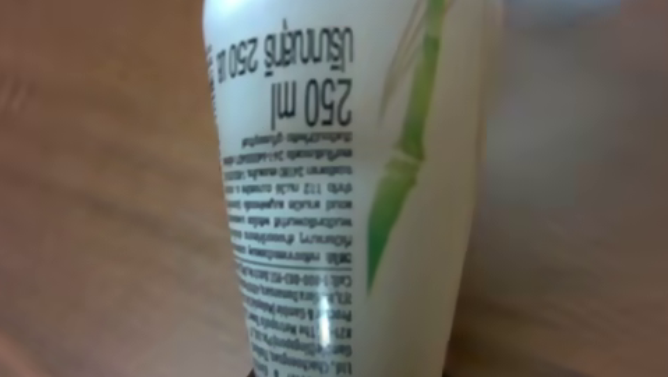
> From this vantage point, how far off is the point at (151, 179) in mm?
181 millimetres.
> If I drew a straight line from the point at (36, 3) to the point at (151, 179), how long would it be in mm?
85 millimetres.
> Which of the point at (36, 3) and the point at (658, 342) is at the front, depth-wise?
The point at (658, 342).
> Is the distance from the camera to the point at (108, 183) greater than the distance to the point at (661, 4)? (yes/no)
Yes.
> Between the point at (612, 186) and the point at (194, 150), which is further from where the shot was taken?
The point at (194, 150).
